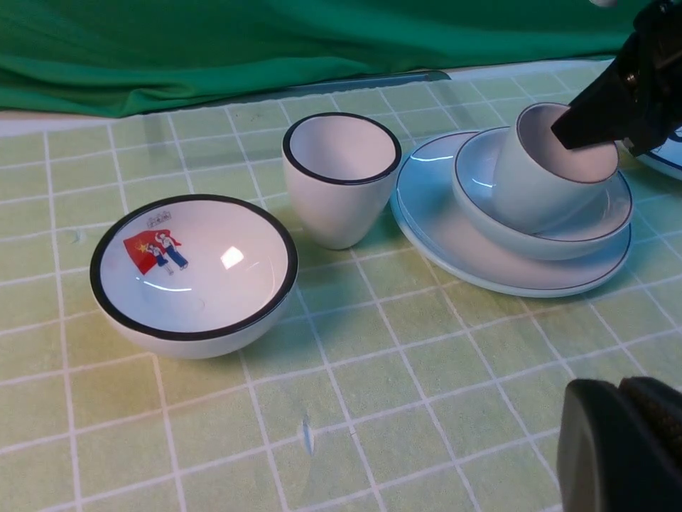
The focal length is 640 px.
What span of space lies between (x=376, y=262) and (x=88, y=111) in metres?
0.277

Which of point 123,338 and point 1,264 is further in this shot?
point 1,264

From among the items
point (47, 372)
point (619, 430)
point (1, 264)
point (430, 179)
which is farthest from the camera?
point (430, 179)

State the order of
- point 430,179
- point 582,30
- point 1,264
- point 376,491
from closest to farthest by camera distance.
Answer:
point 376,491 → point 1,264 → point 430,179 → point 582,30

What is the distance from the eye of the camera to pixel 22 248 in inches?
17.02

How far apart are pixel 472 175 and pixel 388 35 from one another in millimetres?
208

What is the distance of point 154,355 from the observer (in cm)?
38.0

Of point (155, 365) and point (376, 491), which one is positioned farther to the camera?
point (155, 365)

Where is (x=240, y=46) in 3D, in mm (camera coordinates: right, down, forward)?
(-87, -183, 568)

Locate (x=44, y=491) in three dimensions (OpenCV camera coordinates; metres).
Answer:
(-0.145, 0.115, 0.322)

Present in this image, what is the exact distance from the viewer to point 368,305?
0.419 meters

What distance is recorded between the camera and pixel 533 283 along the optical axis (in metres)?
0.429

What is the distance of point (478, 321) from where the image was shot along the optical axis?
1.366 feet

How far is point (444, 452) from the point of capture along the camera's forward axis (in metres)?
0.350

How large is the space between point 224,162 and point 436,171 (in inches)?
6.56

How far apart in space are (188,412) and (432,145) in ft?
0.931

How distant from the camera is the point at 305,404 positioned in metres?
0.364

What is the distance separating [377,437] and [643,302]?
221 mm

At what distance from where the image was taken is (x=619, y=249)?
0.449 metres

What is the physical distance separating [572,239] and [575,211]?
2.2 centimetres

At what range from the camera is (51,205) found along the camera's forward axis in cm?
46.2

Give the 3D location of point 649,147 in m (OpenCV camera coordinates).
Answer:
(0.188, -0.066, 0.386)

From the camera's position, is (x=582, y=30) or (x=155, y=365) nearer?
(x=155, y=365)
